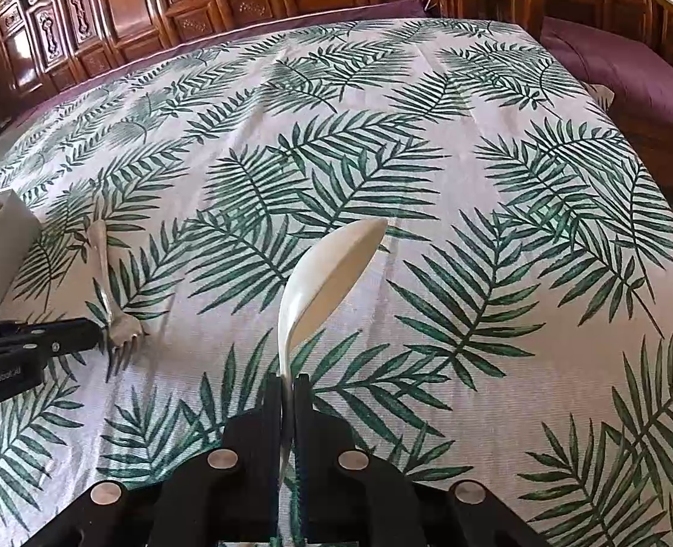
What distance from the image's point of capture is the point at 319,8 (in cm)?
94.6

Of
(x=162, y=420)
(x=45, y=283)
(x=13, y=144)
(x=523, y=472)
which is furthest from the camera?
(x=13, y=144)

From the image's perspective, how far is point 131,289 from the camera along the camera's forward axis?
21.3 centimetres

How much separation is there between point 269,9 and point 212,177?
1.036m

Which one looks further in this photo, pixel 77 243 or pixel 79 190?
pixel 79 190

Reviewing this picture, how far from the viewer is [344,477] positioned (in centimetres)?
7.2

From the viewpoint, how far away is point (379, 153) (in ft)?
0.845

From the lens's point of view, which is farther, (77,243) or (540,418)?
(77,243)

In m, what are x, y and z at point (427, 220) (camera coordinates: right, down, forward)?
(0.054, -0.031, 0.213)

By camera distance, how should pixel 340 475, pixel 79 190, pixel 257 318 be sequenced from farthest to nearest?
1. pixel 79 190
2. pixel 257 318
3. pixel 340 475

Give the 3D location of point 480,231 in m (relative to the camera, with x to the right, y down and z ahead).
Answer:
(0.083, -0.024, 0.203)

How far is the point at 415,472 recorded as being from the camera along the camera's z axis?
0.133 metres

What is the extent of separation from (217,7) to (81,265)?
3.770ft

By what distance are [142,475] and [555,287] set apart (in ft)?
0.751

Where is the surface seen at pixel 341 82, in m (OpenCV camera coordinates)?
(0.011, -0.194, 0.344)

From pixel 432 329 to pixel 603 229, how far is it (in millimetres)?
139

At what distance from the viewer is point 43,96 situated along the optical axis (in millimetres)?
1182

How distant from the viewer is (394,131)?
10.74 inches

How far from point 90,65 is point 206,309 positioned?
155.0cm

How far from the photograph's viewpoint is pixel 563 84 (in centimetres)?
30.8

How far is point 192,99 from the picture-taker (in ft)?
1.246

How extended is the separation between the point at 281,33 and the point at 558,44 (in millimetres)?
568

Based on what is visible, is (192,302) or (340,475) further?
(192,302)
